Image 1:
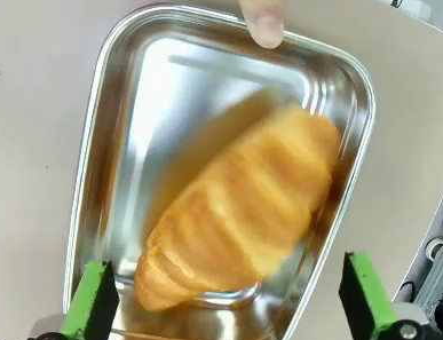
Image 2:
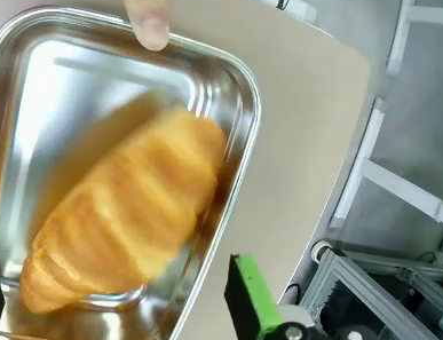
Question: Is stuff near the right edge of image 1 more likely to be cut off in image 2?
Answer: No.

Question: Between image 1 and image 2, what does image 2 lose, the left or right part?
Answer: Left.

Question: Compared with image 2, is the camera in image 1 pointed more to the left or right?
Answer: Left.

